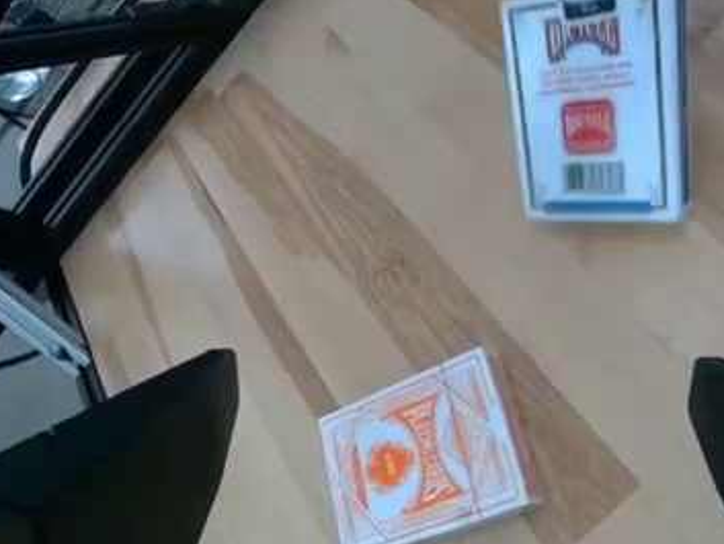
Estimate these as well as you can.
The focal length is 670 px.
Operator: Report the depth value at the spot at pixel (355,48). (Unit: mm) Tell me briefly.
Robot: Maybe 410 mm.
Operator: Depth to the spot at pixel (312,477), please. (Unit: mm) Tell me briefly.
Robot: It's roughly 337 mm from the lens.
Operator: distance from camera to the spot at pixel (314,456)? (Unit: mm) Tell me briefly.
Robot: I'd say 340 mm.
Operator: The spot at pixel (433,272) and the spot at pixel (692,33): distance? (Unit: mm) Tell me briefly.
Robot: Approximately 159 mm.
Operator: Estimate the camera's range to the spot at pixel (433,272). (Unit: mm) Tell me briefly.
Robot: 328 mm.
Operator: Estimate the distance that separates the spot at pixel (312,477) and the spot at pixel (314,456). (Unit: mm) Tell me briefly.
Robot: ~10 mm
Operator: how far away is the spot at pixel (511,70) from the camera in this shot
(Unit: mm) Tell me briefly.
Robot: Somewhere near 270 mm.
